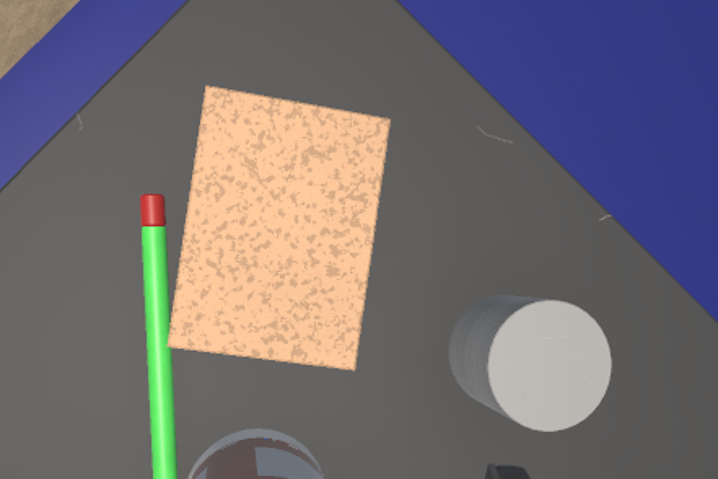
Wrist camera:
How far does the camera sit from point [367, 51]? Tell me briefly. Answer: Its depth is about 281 mm.
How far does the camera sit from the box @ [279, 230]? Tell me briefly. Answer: Its depth is about 184 mm.
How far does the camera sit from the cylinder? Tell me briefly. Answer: Its depth is about 243 mm.
